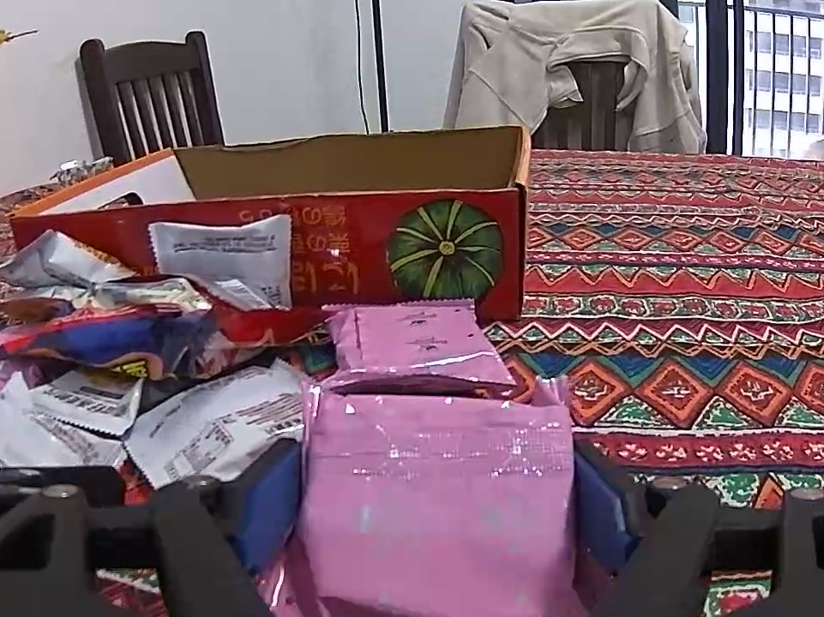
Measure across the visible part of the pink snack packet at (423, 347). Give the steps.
Actual span ≈ 6.5 cm
Opposite edges: (335, 346), (494, 348)
Apparent span = √((494 − 335)² + (348 − 346)²) = 159 px
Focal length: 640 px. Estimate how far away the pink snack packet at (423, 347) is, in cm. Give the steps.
Depth = focal length × actual span / apparent span = 640 × 6.5 / 159 = 26.2 cm
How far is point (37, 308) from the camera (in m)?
0.308
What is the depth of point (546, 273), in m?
0.389
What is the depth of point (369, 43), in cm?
179.9
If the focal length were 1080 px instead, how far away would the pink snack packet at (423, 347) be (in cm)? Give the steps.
Depth = focal length × actual span / apparent span = 1080 × 6.5 / 159 = 44.2 cm
